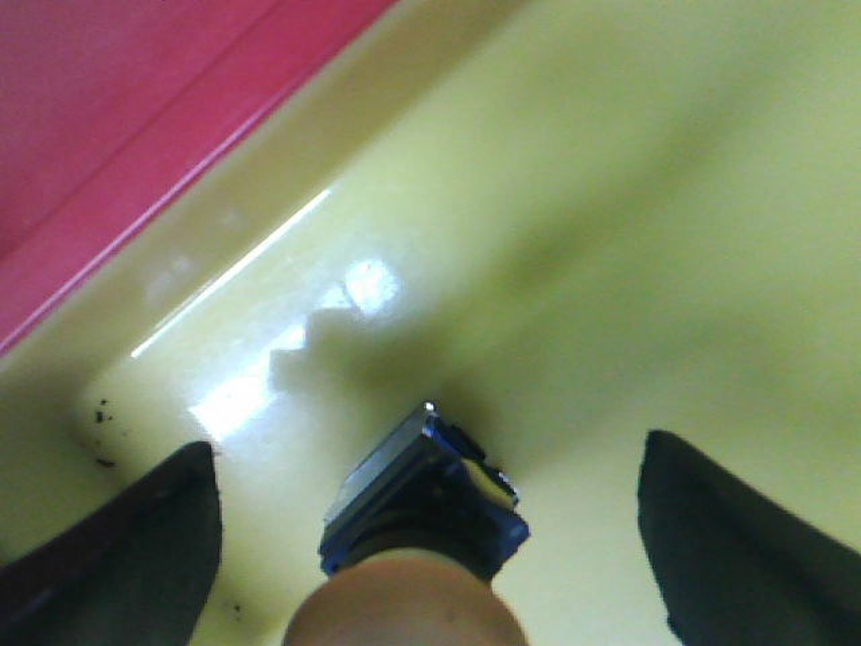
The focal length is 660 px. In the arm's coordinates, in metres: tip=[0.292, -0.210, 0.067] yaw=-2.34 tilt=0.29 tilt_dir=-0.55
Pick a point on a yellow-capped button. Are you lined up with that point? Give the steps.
Yellow-capped button: at (424, 517)
Spot straight below the gripper: (447, 459)
Offset right in the picture ≈ -0.005 m
Offset up in the picture ≈ -0.012 m
Picture right, in the arm's axes = (cos(yaw), sin(yaw)) = (cos(-2.34), sin(-2.34)) = (-0.696, -0.718)
Picture up, in the arm's axes = (-sin(yaw), cos(yaw)) = (0.718, -0.696)
Move = offset right × picture right + offset up × picture up = -0.005 × (-0.696, -0.718) + (-0.012) × (0.718, -0.696) = (-0.005, 0.012) m
New position = tip + move = (0.292, -0.210) + (-0.005, 0.012) = (0.287, -0.198) m
Length of the move = √((-0.005)² + 0.012²) = 0.013 m
Lined up (within 0.02 m)? 0.013 < 0.02, so yes
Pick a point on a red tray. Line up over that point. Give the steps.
Red tray: at (123, 121)
Spot straight below the gripper: (447, 459)
Offset right in the picture ≈ -0.079 m
Offset up in the picture ≈ 0.076 m
Picture right, in the arm's axes = (cos(yaw), sin(yaw)) = (cos(-2.34), sin(-2.34)) = (-0.696, -0.718)
Picture up, in the arm's axes = (-sin(yaw), cos(yaw)) = (0.718, -0.696)
Move = offset right × picture right + offset up × picture up = -0.079 × (-0.696, -0.718) + 0.076 × (0.718, -0.696) = (0.110, 0.004) m
New position = tip + move = (0.292, -0.210) + (0.110, 0.004) = (0.402, -0.206) m
Length of the move = √(0.110² + 0.004²) = 0.110 m
Already lined up (within 0.02 m)? 0.110 ≥ 0.02, so no
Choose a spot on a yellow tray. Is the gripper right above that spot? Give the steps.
Yellow tray: at (606, 242)
Spot straight below the gripper: (447, 459)
Offset right in the picture ≈ 0.038 m
Offset up in the picture ≈ 0.043 m
Picture right, in the arm's axes = (cos(yaw), sin(yaw)) = (cos(-2.34), sin(-2.34)) = (-0.696, -0.718)
Picture up, in the arm's axes = (-sin(yaw), cos(yaw)) = (0.718, -0.696)
Move = offset right × picture right + offset up × picture up = 0.038 × (-0.696, -0.718) + 0.043 × (0.718, -0.696) = (0.004, -0.057) m
New position = tip + move = (0.292, -0.210) + (0.004, -0.057) = (0.296, -0.267) m
Length of the move = √(0.004² + (-0.057)²) = 0.057 m
Lined up (within 0.02 m)? 0.057 ≥ 0.02, so no
